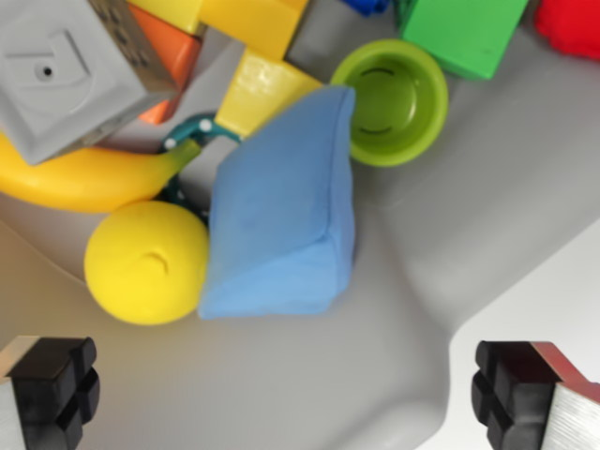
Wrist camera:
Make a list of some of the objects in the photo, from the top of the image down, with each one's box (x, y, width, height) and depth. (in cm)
- green toy block: [396, 0, 132, 79], 21.0 cm
- yellow toy block: [200, 0, 108, 60], 20.9 cm
- gray plastic box: [0, 0, 174, 164], 17.3 cm
- orange toy block: [129, 5, 73, 120], 22.1 cm
- green plastic cup: [332, 39, 116, 128], 24.6 cm
- yellow toy block: [216, 49, 106, 88], 22.7 cm
- blue plastic object: [200, 86, 155, 233], 17.3 cm
- yellow toy banana: [0, 133, 201, 80], 22.6 cm

